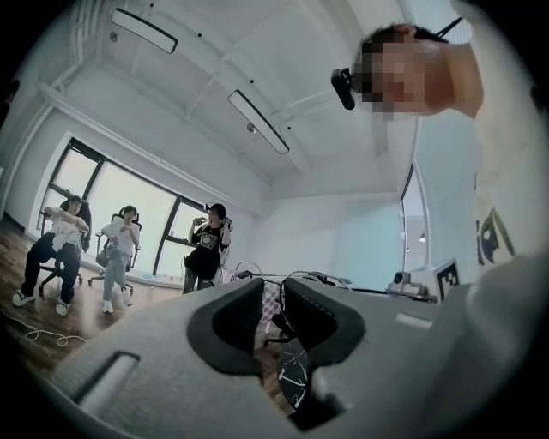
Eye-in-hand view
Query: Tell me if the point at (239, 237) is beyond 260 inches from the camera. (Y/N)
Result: N
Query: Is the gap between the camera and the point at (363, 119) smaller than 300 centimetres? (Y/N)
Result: Y
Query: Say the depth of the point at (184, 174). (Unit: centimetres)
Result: 203.0 centimetres
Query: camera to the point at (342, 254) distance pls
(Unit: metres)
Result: 2.120 metres
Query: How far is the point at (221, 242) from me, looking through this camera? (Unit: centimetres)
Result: 150.1 centimetres
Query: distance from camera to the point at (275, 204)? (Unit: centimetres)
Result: 341.0 centimetres
